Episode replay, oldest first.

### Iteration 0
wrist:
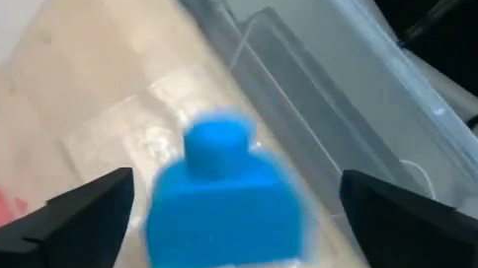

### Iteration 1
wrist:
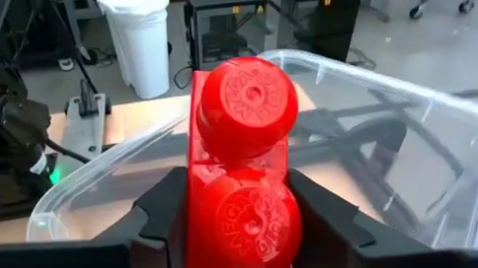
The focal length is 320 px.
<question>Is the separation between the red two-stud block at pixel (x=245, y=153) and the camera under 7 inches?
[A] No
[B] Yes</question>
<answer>[B]</answer>
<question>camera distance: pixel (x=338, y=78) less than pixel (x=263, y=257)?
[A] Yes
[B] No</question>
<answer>[B]</answer>
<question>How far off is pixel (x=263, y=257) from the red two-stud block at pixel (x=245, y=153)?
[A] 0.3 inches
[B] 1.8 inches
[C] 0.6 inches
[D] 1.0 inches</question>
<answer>[D]</answer>
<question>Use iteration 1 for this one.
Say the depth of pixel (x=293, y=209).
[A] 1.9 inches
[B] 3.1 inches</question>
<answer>[B]</answer>
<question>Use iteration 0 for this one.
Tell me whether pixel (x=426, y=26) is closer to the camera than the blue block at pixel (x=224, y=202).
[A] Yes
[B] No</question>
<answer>[B]</answer>
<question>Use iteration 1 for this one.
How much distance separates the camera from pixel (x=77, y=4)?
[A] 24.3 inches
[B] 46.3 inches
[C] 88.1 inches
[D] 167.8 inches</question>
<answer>[C]</answer>
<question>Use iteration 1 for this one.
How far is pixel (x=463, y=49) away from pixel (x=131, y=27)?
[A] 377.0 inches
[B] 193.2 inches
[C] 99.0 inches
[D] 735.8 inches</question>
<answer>[C]</answer>
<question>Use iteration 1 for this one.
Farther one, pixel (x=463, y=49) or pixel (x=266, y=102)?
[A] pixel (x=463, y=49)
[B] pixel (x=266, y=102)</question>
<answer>[A]</answer>
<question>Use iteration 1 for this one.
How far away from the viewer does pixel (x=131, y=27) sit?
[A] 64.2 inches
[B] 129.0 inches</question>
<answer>[A]</answer>
